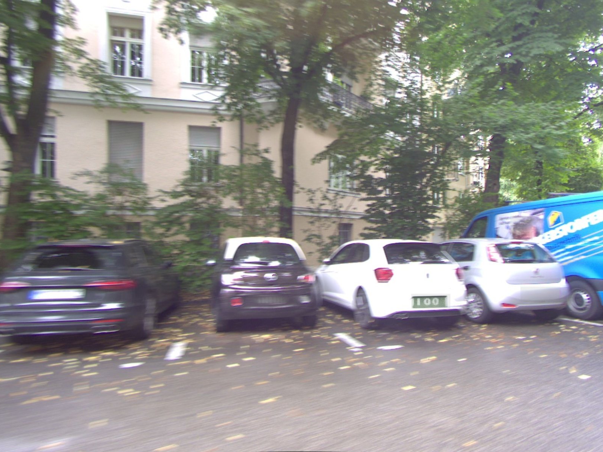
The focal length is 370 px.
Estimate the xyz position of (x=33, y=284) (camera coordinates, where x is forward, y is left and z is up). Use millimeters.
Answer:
(4371, 3156, -664)

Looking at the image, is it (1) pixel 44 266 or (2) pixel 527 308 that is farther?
(2) pixel 527 308

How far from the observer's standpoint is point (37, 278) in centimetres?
439

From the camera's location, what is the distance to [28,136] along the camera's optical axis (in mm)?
8764

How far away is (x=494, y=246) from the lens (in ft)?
21.3

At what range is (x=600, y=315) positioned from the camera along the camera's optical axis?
22.0ft

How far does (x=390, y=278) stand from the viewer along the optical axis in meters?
5.65

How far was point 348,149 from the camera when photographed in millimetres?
11721

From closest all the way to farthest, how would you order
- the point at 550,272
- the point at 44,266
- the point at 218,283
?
1. the point at 44,266
2. the point at 218,283
3. the point at 550,272

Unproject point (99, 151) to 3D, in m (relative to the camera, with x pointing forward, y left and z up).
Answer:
(14.46, 7.85, 2.79)

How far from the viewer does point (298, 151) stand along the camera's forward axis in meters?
15.0

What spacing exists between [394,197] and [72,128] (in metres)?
12.3

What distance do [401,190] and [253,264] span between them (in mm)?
6674

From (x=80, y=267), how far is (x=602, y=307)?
9.39 m

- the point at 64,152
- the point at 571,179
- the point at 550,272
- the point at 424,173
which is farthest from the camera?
the point at 571,179

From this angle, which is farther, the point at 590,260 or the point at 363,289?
the point at 590,260

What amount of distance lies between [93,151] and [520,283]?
1477cm

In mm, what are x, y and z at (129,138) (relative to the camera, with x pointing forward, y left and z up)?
(14889, 6894, 3358)

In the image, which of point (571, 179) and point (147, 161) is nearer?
point (147, 161)

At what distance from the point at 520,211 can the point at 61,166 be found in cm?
1531

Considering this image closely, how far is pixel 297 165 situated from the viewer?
49.2 ft

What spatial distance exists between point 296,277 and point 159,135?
11.6 meters

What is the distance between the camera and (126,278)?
4.69m
